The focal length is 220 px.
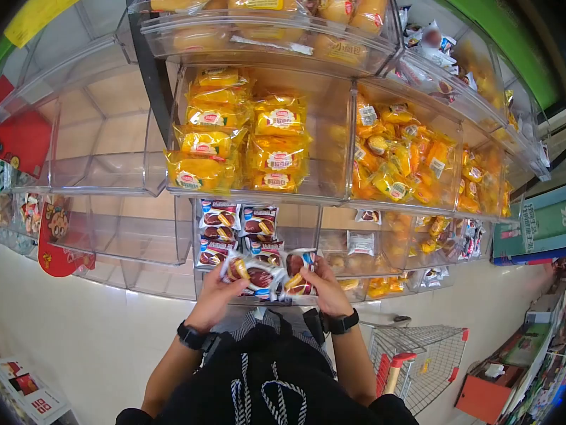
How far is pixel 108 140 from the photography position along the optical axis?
0.435 metres

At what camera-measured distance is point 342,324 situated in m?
0.340

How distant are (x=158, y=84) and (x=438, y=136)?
58.1cm

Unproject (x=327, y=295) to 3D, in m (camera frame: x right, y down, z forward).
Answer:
(0.079, 0.146, 0.363)

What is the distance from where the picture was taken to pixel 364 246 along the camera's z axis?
66.4 cm

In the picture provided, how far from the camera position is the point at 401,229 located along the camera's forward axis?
2.295 feet

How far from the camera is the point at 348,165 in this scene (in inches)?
13.74

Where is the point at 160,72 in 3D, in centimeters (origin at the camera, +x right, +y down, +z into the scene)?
(-17.9, -20.7, 23.3)

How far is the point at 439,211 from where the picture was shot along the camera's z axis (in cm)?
40.1

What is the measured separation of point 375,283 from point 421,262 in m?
0.228

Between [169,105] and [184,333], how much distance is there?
36.6 cm

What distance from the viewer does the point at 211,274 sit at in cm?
34.1

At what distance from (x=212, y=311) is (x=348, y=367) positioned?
0.888 ft

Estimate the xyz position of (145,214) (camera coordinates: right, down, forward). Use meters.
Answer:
(-0.464, 0.003, 0.633)

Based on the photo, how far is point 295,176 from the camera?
387 mm

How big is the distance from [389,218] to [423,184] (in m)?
0.288

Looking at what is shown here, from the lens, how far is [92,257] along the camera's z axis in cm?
67.9
